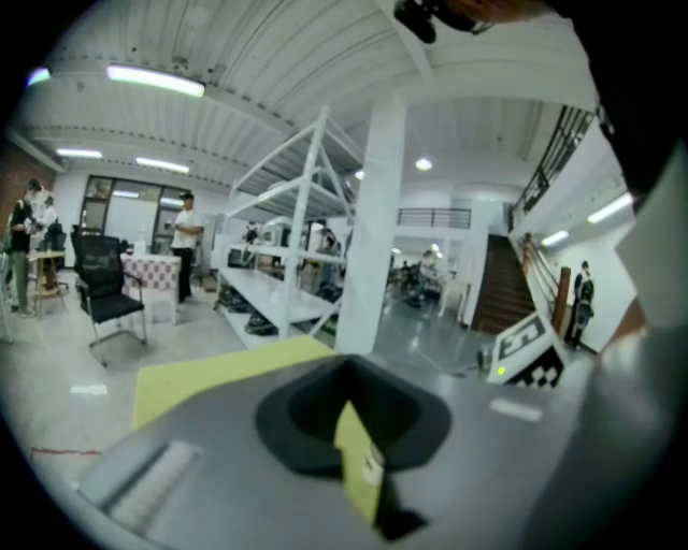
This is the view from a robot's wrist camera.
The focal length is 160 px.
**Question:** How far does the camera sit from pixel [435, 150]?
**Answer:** 177.4 inches

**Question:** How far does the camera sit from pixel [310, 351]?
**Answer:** 22.2 inches

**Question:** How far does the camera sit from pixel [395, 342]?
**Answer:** 62.6 inches

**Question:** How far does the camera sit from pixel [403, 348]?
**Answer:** 57.7 inches

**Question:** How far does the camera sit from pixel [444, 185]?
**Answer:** 222.4 inches

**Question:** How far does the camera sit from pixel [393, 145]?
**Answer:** 40.2 inches

